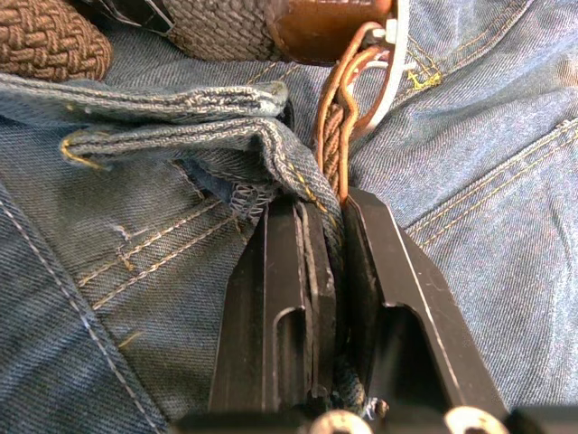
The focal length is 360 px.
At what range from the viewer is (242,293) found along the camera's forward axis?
6.3 centimetres

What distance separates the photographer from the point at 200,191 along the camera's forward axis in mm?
110

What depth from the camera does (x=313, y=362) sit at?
0.207 ft

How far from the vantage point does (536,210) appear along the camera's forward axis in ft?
0.545

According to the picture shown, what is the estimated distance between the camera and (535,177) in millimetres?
172

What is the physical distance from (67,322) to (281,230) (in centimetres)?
6.2

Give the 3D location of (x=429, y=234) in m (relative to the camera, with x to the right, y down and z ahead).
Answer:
(0.056, 0.007, 0.141)

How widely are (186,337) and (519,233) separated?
0.147 metres

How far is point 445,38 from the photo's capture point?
179mm

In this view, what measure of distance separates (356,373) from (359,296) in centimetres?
1.7

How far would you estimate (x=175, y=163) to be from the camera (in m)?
0.109

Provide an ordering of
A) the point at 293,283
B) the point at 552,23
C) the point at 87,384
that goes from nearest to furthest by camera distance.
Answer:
the point at 293,283, the point at 87,384, the point at 552,23

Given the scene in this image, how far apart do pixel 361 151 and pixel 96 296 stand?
98 millimetres

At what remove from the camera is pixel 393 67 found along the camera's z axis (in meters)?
0.085

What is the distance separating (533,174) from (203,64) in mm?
160

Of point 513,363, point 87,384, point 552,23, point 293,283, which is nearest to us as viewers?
point 293,283

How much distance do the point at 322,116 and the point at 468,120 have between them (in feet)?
0.342

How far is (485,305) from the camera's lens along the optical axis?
14.2cm

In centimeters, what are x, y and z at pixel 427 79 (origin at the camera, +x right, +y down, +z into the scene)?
(6.6, -6.4, 16.5)

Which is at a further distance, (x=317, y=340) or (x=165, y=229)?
(x=165, y=229)

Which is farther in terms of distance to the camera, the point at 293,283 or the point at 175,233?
the point at 175,233

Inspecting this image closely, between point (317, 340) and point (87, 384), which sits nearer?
point (317, 340)

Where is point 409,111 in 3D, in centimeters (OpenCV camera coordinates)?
(5.1, -4.3, 14.6)
